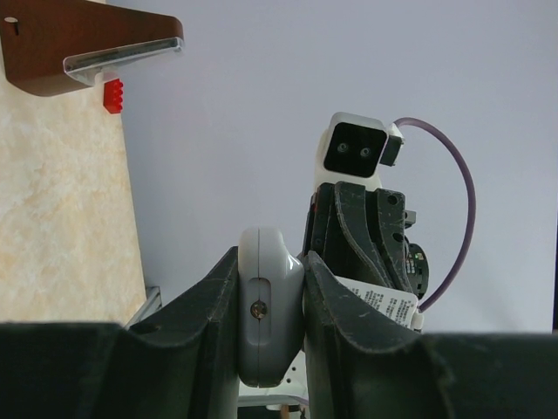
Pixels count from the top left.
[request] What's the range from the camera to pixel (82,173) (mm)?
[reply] 584 mm
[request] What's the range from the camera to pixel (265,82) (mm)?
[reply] 798 mm
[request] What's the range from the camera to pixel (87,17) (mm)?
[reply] 428 mm
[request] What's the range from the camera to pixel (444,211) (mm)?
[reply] 859 mm
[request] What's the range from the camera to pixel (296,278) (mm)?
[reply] 115 mm
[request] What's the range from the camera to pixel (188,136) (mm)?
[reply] 811 mm
